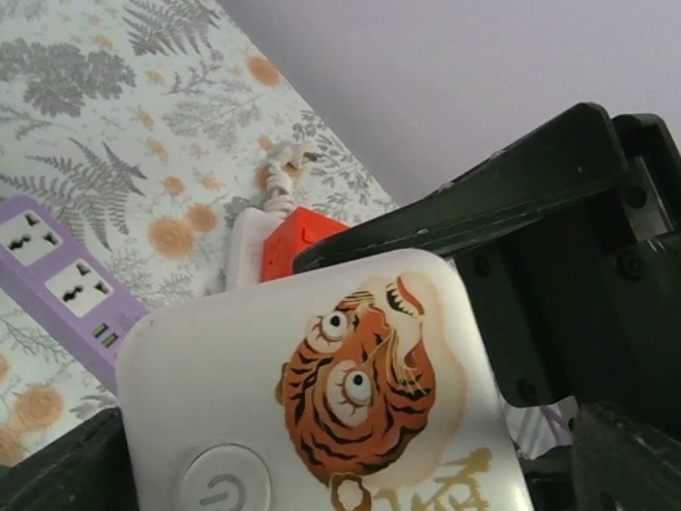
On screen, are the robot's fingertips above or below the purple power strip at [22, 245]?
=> below
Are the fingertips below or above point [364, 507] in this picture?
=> above
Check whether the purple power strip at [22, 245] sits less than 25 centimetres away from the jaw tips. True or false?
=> false
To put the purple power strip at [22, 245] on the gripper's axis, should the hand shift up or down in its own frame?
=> down
